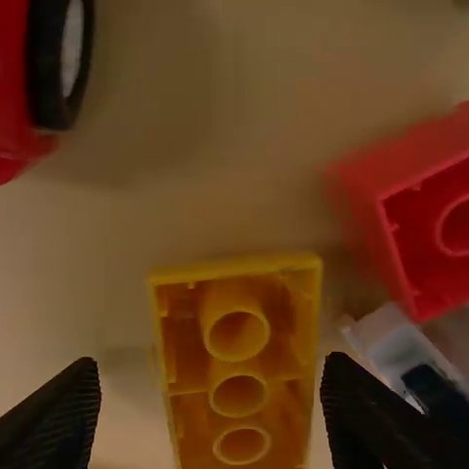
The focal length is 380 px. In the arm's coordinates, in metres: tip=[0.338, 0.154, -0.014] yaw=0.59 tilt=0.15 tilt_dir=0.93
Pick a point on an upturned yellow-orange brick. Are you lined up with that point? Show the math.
Upturned yellow-orange brick: pixel (238, 399)
Where the gripper would land: (212, 376)
Offset right in the image ≈ 0.004 m
Offset up in the image ≈ 0.003 m
Image right, in the arm's axes = (cos(yaw), sin(yaw)) = (cos(0.59), sin(0.59)) = (0.831, 0.556)
Image up, in the arm's axes = (-sin(yaw), cos(yaw)) = (-0.556, 0.831)
Move = offset right × image right + offset up × image up = 0.004 × (0.831, 0.556) + 0.003 × (-0.556, 0.831) = (0.002, 0.005) m
New position = tip + move = (0.338, 0.154) + (0.002, 0.005) = (0.340, 0.159) m
Length of the move = √(0.002² + 0.005²) = 0.005 m
Lined up (within 0.02 m)? 0.005 < 0.02, so yes
